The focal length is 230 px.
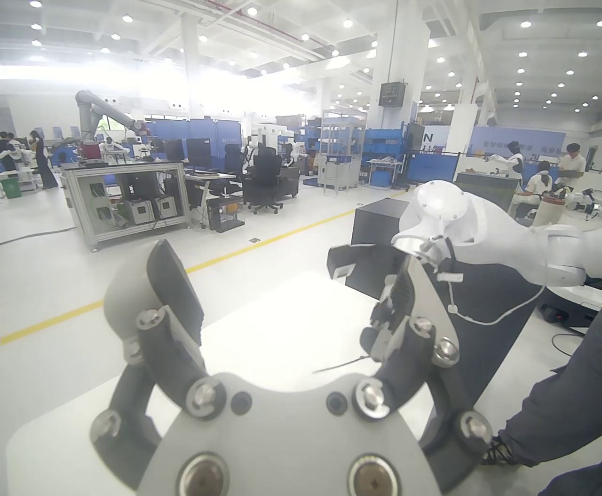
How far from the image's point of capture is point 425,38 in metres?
4.964

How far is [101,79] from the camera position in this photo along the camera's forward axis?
4.971 m

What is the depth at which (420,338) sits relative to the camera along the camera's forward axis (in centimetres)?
7.3

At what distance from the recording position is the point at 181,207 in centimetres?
319.5

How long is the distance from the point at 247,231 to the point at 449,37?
716.8cm

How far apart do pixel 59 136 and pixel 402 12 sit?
27.933ft

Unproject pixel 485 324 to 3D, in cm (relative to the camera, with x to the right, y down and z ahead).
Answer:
(72.0, 28.6, 79.9)

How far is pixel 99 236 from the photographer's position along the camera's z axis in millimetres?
2555

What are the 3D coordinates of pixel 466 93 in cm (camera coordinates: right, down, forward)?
(479.7, -425.8, 578.4)

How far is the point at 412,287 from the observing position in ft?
0.323

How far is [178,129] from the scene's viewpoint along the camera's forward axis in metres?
4.075

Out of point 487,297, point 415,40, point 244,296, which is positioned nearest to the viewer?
point 487,297

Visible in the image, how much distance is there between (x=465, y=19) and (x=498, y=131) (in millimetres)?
2786

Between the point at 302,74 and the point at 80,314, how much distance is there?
7870mm

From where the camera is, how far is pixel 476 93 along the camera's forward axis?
18.760 feet

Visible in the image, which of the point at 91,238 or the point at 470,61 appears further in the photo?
the point at 470,61

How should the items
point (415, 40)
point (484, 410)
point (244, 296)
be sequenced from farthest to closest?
point (415, 40)
point (244, 296)
point (484, 410)

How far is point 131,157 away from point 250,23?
4.400 metres

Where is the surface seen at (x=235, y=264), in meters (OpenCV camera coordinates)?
(-0.602, 0.176, 2.375)

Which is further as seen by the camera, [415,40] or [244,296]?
[415,40]

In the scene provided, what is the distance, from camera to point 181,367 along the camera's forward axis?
70 millimetres

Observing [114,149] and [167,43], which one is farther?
[167,43]

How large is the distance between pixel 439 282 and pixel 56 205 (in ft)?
19.911
